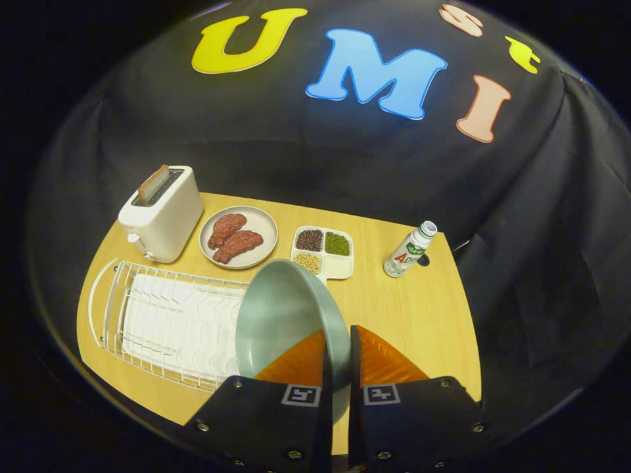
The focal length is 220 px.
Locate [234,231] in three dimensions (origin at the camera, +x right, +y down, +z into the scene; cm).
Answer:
(-21.6, -1.6, 54.8)

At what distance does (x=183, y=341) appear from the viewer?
0.323 m

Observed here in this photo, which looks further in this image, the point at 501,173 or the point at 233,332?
the point at 501,173

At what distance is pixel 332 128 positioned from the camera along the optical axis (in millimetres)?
543

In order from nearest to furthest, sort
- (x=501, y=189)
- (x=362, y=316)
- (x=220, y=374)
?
(x=220, y=374)
(x=362, y=316)
(x=501, y=189)

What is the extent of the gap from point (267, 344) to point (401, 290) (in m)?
0.409

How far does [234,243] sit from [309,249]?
0.193m

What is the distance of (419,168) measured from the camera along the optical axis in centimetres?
63.3

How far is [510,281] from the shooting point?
0.615 m

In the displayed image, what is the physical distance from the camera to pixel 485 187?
2.128 feet

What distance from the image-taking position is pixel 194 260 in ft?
1.576

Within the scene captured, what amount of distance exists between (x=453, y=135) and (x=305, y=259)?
2.064 ft

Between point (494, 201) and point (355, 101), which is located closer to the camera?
point (355, 101)

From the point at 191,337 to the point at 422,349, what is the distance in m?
0.513

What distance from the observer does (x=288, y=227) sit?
60.6 centimetres

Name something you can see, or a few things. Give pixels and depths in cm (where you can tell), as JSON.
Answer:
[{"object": "white wire dish rack", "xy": [163, 322]}, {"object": "pale green plate", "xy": [278, 315], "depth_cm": 23.1}, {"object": "small bottle", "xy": [409, 249], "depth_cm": 45.4}, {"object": "white toaster", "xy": [162, 213]}]

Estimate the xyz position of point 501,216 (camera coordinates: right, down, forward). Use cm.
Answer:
(75.1, -10.8, 63.9)

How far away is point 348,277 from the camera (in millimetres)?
506
